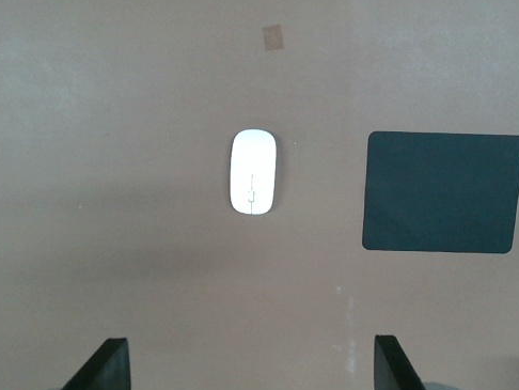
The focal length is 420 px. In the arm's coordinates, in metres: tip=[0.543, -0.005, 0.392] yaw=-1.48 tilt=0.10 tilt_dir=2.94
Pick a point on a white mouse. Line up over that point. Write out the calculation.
White mouse: pixel (253, 147)
Going straight down, the gripper lands at: (281, 178)
Offset right in the image ≈ -0.035 m
Offset up in the image ≈ 0.042 m
Image right, in the arm's axes = (cos(yaw), sin(yaw)) = (cos(-1.48), sin(-1.48)) = (0.091, -0.996)
Image up, in the arm's axes = (-sin(yaw), cos(yaw)) = (0.996, 0.091)
Move = offset right * image right + offset up * image up = -0.035 * (0.091, -0.996) + 0.042 * (0.996, 0.091) = (0.039, 0.039) m
Target = tip + move = (0.543, -0.005) + (0.039, 0.039) = (0.582, 0.034) m
Distance to move = sqrt(0.039^2 + 0.039^2) = 0.055 m
Lined up to begin with (within 0.02 m)? 0.055 >= 0.02, so no
